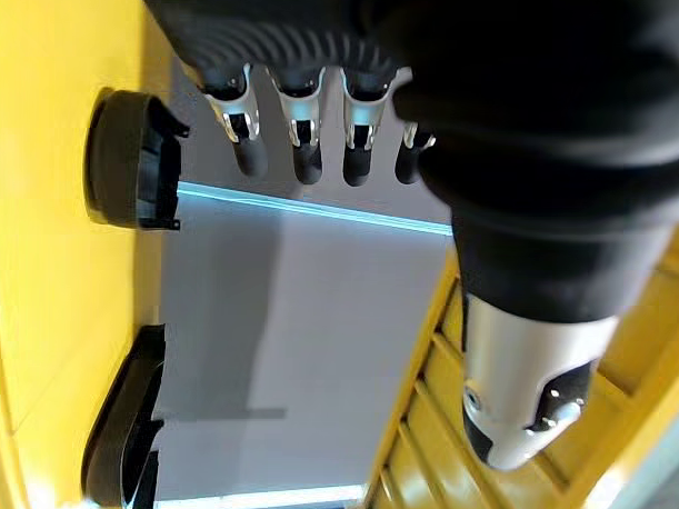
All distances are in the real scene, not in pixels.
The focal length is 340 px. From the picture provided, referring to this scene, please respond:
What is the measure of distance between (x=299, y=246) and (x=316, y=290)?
15.0 centimetres

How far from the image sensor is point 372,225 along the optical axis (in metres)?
0.960

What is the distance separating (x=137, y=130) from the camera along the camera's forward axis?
28.6 centimetres

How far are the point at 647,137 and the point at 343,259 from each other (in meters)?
0.934

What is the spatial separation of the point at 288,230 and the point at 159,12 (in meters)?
0.838

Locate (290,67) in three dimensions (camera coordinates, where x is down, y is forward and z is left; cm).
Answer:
(-4.6, 8.5, 1.2)

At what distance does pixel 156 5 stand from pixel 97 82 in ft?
0.864

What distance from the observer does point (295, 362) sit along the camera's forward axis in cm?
106.1

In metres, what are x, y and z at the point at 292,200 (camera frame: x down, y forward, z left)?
(-0.142, 0.884, 0.122)

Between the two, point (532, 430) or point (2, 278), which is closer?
point (532, 430)

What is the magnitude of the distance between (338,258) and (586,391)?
906 millimetres

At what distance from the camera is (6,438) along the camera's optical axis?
20.0 cm

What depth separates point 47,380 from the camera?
0.248 meters

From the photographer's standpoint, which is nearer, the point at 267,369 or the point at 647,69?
the point at 647,69

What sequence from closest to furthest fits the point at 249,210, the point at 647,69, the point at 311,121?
the point at 647,69 → the point at 311,121 → the point at 249,210

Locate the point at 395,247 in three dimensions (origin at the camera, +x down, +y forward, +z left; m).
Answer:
(-0.022, 1.002, -0.167)

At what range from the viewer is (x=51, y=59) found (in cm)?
19.5

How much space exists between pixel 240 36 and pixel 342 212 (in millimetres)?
854

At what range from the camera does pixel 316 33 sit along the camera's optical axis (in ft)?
0.227

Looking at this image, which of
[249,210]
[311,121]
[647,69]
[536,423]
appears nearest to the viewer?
[647,69]

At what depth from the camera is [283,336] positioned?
101.4cm

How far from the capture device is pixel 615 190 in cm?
4.7

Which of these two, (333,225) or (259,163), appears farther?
(333,225)
